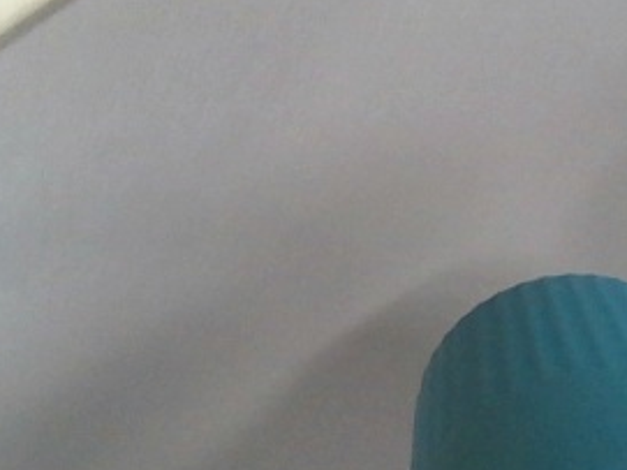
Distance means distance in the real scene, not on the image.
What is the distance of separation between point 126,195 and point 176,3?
0.064 m

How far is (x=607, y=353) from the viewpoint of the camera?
6.10 inches

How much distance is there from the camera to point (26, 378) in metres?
0.332

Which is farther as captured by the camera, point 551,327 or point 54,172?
point 54,172

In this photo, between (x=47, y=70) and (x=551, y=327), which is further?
(x=47, y=70)

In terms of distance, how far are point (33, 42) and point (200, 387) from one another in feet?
0.411

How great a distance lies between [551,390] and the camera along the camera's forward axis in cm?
14.8

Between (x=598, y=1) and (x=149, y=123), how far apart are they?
14.9cm

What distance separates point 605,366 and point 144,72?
196mm

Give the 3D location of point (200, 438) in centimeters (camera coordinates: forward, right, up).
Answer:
(33.3, -4.0, -7.5)

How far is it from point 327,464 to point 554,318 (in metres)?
0.179

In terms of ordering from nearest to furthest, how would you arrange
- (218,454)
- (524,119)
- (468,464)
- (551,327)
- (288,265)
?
1. (468,464)
2. (551,327)
3. (524,119)
4. (288,265)
5. (218,454)

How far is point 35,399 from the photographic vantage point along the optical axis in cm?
33.4

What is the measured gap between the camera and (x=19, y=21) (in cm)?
28.7

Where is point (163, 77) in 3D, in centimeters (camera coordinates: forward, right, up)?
(30.0, -4.6, 4.9)

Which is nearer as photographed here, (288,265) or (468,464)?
(468,464)

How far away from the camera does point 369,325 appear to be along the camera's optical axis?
31.6 centimetres

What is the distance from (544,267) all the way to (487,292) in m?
0.022

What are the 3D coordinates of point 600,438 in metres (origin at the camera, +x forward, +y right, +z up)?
(0.130, 0.044, -0.031)

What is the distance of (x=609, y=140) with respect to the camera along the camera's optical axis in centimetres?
29.1

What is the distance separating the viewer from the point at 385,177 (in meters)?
0.302

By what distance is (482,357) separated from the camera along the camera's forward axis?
0.172 metres

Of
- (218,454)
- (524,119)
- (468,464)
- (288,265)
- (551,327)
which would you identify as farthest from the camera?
(218,454)
